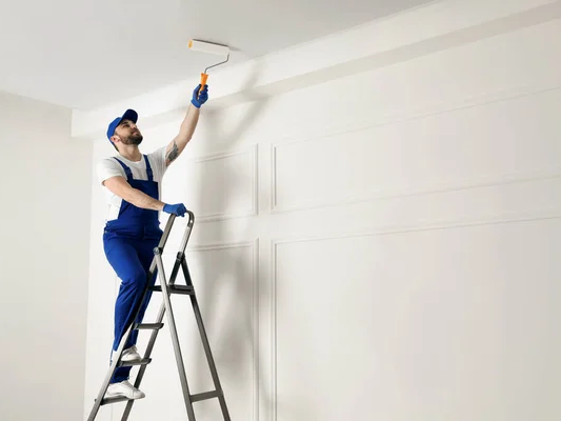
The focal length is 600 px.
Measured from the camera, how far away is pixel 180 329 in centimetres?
391

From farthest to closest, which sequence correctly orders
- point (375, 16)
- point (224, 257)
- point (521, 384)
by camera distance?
1. point (224, 257)
2. point (375, 16)
3. point (521, 384)

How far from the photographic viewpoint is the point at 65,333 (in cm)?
432

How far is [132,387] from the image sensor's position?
125 inches

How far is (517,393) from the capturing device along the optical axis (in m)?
2.62

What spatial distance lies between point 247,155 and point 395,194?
1.06m

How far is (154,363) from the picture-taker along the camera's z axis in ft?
13.1

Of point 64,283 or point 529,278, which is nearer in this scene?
point 529,278

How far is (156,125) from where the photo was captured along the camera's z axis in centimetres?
431

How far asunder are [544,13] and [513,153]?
2.07 feet

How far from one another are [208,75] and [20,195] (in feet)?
5.23

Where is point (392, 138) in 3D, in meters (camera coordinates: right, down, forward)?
(0.58, -0.38, 3.17)

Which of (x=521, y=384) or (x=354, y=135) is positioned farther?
(x=354, y=135)

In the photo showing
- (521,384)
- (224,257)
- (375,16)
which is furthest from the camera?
(224,257)

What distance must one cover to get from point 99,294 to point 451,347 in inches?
105

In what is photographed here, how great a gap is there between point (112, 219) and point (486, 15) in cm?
225

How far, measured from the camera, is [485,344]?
273 centimetres

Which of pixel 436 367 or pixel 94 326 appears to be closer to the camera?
pixel 436 367

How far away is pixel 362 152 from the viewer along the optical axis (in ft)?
10.7

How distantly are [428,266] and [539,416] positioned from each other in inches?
31.3

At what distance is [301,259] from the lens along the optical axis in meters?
3.40

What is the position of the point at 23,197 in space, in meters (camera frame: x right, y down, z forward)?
(-1.80, -0.09, 4.19)

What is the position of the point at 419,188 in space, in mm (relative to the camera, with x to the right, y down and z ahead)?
(692, -108, 3025)
